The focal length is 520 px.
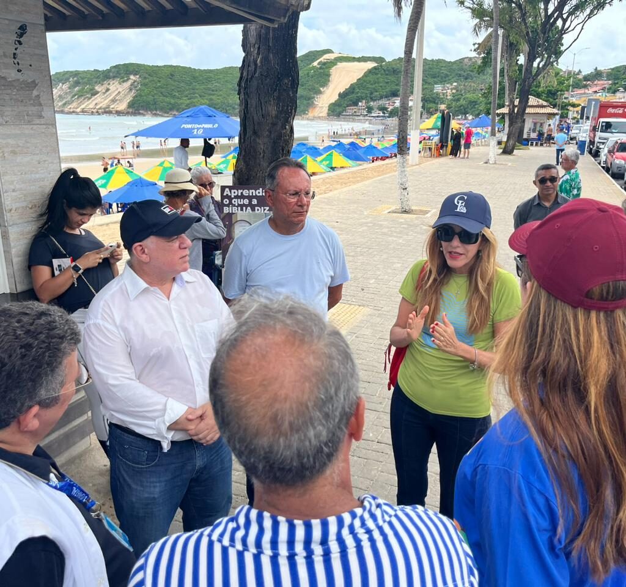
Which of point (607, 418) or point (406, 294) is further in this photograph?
point (406, 294)

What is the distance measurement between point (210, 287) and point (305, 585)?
5.83 feet

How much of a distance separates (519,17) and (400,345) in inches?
1395

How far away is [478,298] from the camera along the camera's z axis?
2.48m

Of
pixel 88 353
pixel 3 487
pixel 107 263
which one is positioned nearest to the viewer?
pixel 3 487

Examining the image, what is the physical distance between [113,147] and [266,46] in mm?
56461

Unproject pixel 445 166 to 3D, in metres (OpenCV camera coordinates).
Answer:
(7.07, -6.78, 27.53)

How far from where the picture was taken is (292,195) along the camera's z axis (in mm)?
3154

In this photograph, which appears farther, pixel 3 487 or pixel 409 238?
pixel 409 238

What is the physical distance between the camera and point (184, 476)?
2.31m

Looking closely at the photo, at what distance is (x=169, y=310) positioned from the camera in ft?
7.42

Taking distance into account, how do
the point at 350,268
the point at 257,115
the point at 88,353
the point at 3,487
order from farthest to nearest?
the point at 350,268, the point at 257,115, the point at 88,353, the point at 3,487

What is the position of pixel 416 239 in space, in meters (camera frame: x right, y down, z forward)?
(2.23, -1.16, 11.20)

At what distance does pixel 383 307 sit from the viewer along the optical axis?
23.8 ft

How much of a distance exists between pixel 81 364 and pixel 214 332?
571 millimetres

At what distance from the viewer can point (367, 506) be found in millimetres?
996

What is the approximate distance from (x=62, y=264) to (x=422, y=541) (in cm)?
293

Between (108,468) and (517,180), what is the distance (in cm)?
2082

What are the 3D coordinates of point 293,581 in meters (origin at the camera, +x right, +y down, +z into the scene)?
(-0.03, 0.49, 0.88)

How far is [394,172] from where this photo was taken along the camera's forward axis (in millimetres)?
25422

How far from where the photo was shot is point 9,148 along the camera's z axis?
3350mm

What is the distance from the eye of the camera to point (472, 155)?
35688 mm

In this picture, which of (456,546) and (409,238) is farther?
(409,238)
